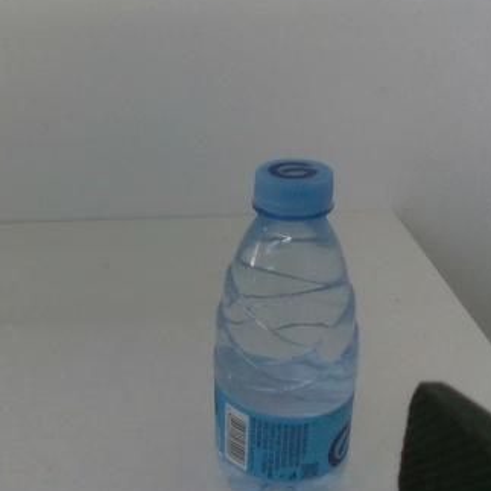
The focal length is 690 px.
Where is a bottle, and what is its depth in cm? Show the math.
Location: (285, 318)
Edge pixels: (218, 335), (357, 335)
Apparent size = 357 - 218 = 139 px
True size ~ 5.9 cm
Depth = focal length * true size / apparent size = 690 * 5.9 / 139 = 29.3 cm
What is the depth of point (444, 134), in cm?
60.0
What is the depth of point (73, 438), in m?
0.376
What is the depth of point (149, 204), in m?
0.643
